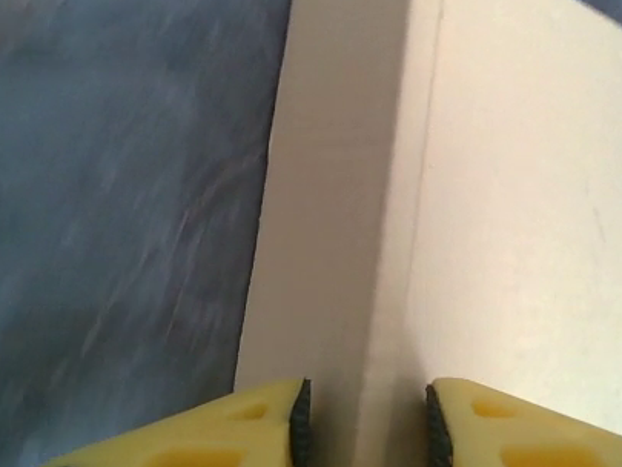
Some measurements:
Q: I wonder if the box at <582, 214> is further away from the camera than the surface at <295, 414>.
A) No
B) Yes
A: B
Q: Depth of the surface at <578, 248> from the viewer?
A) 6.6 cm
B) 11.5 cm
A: B
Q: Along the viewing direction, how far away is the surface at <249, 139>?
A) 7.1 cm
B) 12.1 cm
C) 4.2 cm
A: B
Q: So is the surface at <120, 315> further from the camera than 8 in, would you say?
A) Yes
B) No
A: B
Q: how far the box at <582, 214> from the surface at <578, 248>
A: 0.7 cm.
